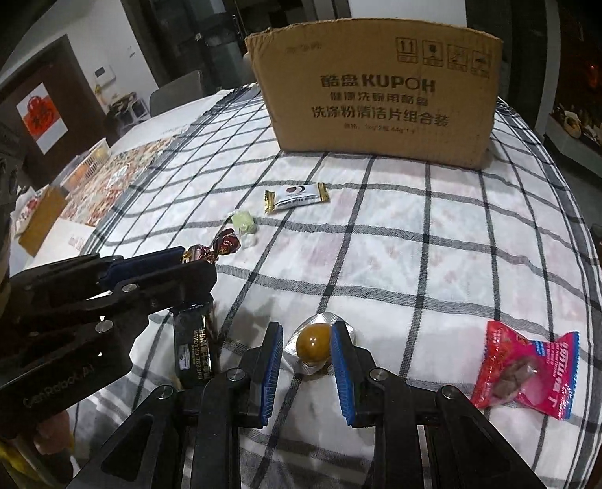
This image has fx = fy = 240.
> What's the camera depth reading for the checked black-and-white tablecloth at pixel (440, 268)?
0.151 meters.
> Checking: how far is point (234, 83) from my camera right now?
1.488 meters.
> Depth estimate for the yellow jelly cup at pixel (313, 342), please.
0.122 meters.
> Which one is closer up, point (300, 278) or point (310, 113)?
Point (300, 278).
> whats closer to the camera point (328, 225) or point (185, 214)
Point (328, 225).
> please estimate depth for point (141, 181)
0.372 meters.
